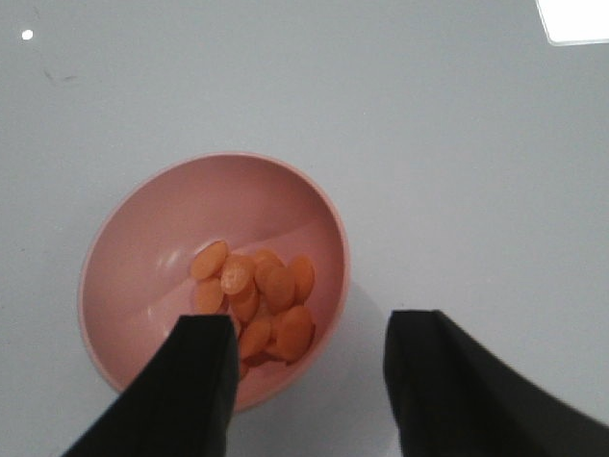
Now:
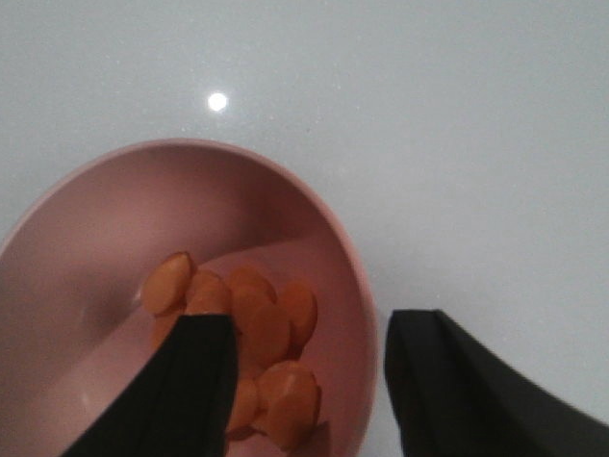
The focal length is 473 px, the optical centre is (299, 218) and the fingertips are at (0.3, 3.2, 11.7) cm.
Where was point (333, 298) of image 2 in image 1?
[327, 266]
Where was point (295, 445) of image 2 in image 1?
[295, 359]
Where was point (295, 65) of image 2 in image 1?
[306, 125]
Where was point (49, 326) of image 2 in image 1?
[131, 280]
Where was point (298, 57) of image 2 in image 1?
[308, 120]
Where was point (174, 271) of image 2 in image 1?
[215, 252]
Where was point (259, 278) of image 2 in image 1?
[274, 256]
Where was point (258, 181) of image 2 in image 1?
[279, 182]
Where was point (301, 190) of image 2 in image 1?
[311, 186]
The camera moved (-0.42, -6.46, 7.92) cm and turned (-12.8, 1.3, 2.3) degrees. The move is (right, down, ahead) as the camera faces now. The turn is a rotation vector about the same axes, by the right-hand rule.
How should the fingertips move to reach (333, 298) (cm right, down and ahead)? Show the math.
Match in image 1: (327, 266)
Lens distortion: small
Without the rotation = (327, 266) rotated by (12.8, -1.3, -2.3) degrees = (316, 159)
Shift in y = 159 - 298 = -139 px
Pixels from centre = 159 - 218 = -59 px
Depth = (focal length · move down - pixels from centre · move ahead) / shift = (473 · (-6.46) - (-59) · 7.92) / (-139) = (-3055.58 - (-467.28)) / (-139) = -2588.3 / (-139) = 18.6 cm
Right of the camera = (x - centre x) · depth / focal length = (333 - 299) · 18.6 / 473 = 1.3 cm
Down from the camera = (y - centre y) · depth / focal length = (298 - 218) · 18.6 / 473 = 3.1 cm
Offset = (right, down, depth) - fingertips = (1.3, 3.1, 18.6) - (0.3, 3.2, 11.7) = (1.0, -0.1, 6.9) cm
Between the fingers? no
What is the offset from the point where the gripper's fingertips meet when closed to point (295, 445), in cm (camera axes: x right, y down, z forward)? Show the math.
Match in image 1: (295, 359)
Lens distortion: small
Without the rotation = (295, 359) rotated by (12.8, -1.3, -2.3) degrees = (288, 250)
Shift in y = 250 - 445 = -195 px
Pixels from centre = 250 - 218 = 32 px
Depth = (focal length · move down - pixels from centre · move ahead) / shift = (473 · (-6.46) - 32 · 7.92) / (-195) = (-3055.58 - 253.44) / (-195) = -3309.02 / (-195) = 17.0 cm
Right of the camera = (x - centre x) · depth / focal length = (295 - 299) · 17.0 / 473 = -0.1 cm
Down from the camera = (y - centre y) · depth / focal length = (445 - 218) · 17.0 / 473 = 8.2 cm
Offset = (right, down, depth) - fingertips = (-0.1, 8.2, 17.0) - (0.3, 3.2, 11.7) = (-0.4, 5.0, 5.3) cm
Between the fingers? no
